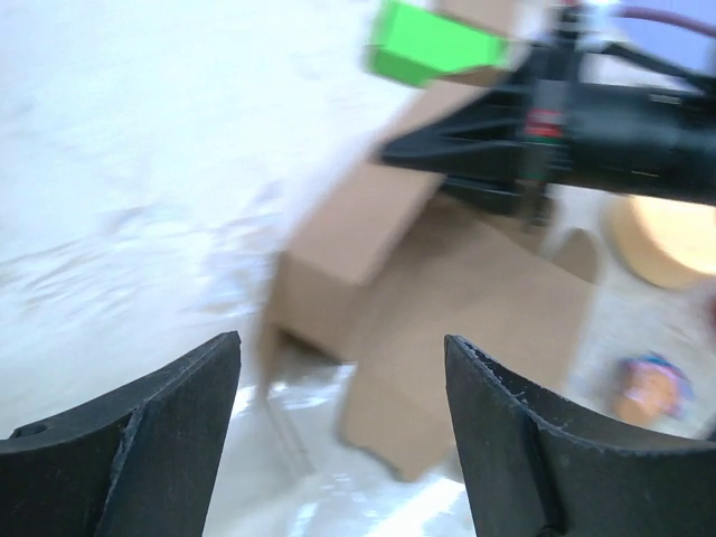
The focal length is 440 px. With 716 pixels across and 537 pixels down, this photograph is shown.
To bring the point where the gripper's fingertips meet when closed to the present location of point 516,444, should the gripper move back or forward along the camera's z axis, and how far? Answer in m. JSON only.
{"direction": "back", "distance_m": 0.067}

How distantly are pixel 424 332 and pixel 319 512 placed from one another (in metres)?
0.137

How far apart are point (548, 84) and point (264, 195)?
8.23 inches

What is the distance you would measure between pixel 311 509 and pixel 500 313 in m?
0.195

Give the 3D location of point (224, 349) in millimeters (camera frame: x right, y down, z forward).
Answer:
(-42, 23, 130)

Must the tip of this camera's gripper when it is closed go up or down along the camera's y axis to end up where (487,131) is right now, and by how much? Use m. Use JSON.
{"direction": "up", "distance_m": 0.101}

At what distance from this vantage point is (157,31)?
378 millimetres

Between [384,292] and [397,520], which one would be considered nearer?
[397,520]

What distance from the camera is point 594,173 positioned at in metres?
0.233

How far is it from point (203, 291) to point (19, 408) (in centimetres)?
11.8

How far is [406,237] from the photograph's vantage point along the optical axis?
0.351 m

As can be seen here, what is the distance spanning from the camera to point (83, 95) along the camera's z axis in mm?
334

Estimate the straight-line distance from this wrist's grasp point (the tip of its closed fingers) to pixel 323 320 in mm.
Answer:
73

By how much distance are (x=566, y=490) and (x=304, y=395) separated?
23.6cm

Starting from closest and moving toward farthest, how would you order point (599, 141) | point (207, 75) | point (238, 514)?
point (599, 141)
point (238, 514)
point (207, 75)

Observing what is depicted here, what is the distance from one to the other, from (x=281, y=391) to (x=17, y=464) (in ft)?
0.764

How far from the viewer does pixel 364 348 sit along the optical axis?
0.304 meters

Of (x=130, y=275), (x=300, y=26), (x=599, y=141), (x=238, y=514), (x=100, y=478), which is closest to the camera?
(x=100, y=478)

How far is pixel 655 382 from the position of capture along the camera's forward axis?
0.310 metres

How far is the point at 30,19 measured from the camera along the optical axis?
351 mm

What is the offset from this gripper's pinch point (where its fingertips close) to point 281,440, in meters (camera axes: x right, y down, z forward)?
(-0.043, 0.079, 0.119)

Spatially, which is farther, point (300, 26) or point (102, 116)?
point (300, 26)

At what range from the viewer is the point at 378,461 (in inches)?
10.85

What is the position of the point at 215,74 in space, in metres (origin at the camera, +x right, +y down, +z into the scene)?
(-0.129, -0.171, 0.374)

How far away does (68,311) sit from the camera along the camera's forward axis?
0.268 m

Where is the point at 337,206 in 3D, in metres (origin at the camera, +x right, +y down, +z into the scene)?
(-0.015, -0.034, 0.229)

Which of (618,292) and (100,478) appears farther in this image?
(618,292)
